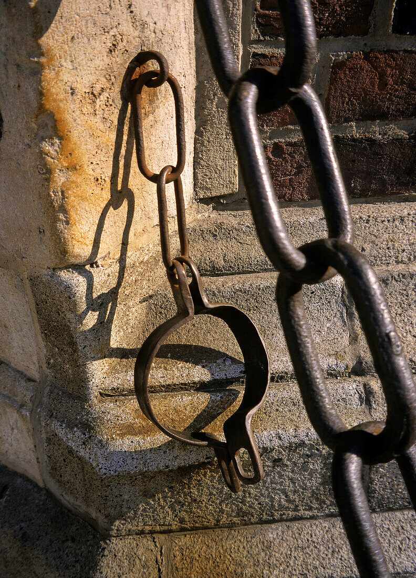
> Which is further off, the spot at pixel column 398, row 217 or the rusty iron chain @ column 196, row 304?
I think the spot at pixel column 398, row 217.
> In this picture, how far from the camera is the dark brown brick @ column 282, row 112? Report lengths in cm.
I'd say 57.8 centimetres.
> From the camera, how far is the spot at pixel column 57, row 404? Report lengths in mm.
Roughly 540 millimetres from the viewpoint.
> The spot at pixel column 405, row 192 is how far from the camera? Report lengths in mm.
612 millimetres from the camera.
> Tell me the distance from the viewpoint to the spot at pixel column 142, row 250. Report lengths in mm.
Around 539 millimetres.
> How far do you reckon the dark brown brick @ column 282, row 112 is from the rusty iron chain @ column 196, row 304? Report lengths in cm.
It's about 21.9 centimetres.
